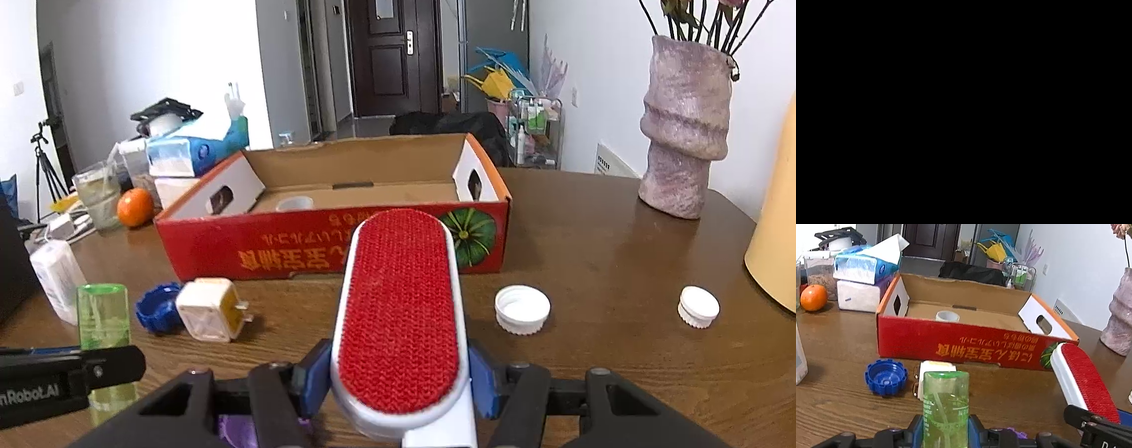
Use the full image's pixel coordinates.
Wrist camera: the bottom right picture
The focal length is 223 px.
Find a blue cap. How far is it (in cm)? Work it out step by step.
Position in the image: (886, 377)
Endpoints: (865, 378), (908, 377)
Apparent span = sqrt((908 - 865)^2 + (378 - 377)^2) = 43 px
Real span ≈ 5.4 cm
Distance from the camera = focal length * real span / apparent span = 223 * 5.4 / 43 = 28.0 cm
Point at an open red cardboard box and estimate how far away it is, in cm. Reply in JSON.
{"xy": [963, 346], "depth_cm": 31.8}
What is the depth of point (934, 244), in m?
4.14
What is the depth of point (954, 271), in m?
1.45
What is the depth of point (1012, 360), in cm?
34.3
